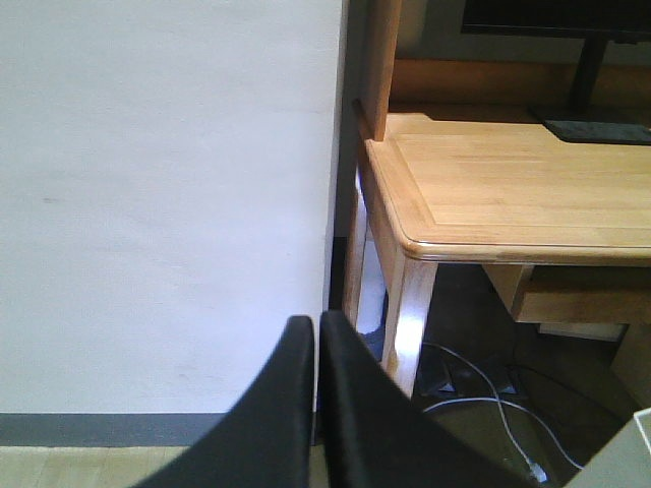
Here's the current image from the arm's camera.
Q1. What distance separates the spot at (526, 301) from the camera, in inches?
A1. Maybe 23.1 in.

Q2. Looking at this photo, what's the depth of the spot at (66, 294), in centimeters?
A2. About 90.0 cm.

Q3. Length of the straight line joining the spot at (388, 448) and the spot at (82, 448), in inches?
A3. It's about 48.4 in.

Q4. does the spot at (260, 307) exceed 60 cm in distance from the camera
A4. Yep.

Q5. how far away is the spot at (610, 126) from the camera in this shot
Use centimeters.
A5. 86.7 cm.

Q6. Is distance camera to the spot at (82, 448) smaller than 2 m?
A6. Yep.

